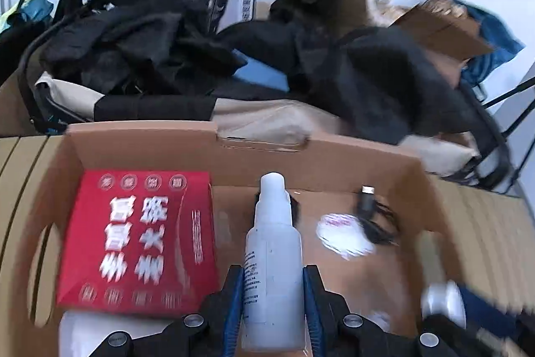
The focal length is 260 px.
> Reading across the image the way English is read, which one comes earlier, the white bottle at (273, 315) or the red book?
The red book
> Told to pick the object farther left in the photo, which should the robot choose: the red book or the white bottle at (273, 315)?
The red book
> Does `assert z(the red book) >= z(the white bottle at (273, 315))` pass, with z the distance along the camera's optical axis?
Yes
